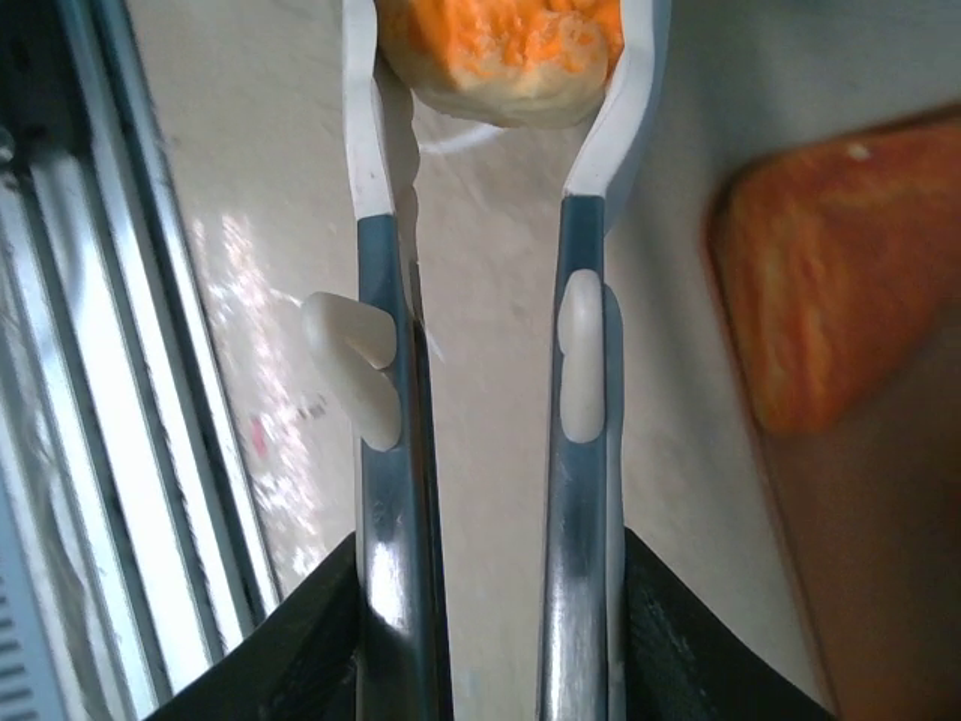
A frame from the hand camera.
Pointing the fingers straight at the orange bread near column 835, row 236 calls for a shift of 5.1 in right and 0.5 in up.
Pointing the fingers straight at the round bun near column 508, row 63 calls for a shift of 0.1 in right and 2.8 in up.
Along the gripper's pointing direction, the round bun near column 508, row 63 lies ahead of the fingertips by 2.3 in.
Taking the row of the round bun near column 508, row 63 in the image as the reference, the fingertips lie below it.
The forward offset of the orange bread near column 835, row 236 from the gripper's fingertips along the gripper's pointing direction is 5.8 in.
